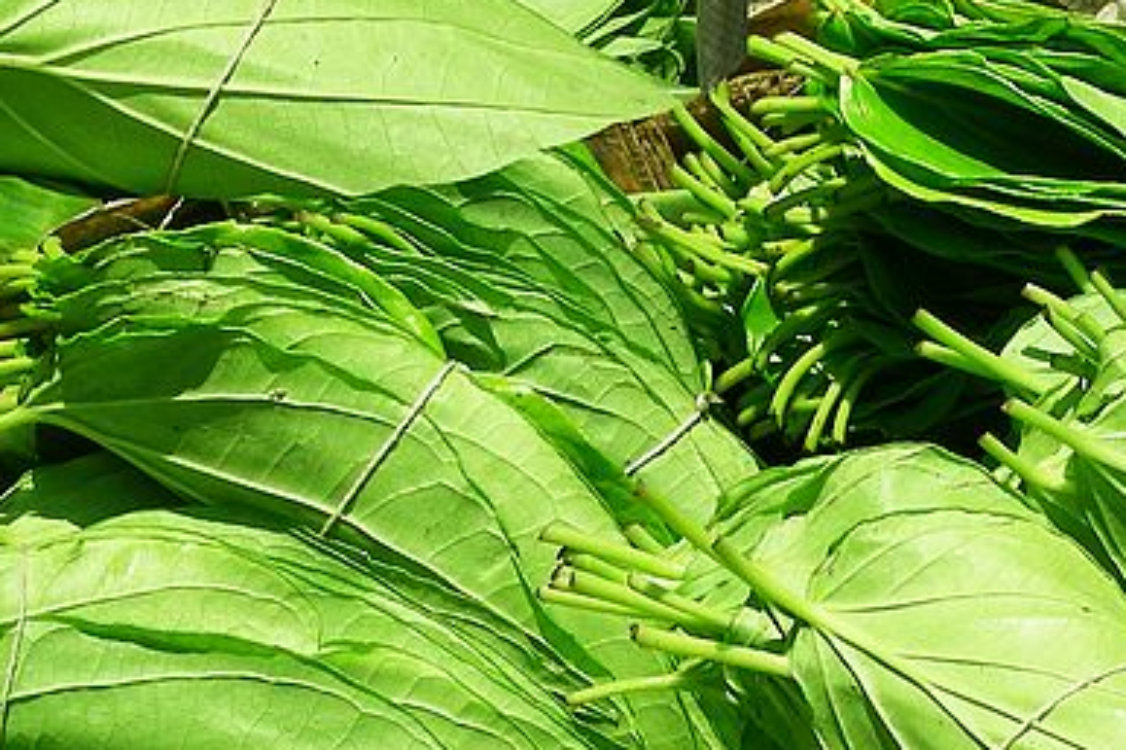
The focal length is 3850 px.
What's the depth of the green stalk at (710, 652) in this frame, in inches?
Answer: About 25.2 inches.
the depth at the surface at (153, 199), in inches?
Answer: About 28.4 inches.
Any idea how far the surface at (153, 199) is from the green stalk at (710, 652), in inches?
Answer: About 6.4 inches.
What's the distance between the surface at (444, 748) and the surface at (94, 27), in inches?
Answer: About 6.1 inches.
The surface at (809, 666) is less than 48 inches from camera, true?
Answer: Yep.
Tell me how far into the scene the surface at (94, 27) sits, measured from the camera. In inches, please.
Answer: About 27.6 inches.
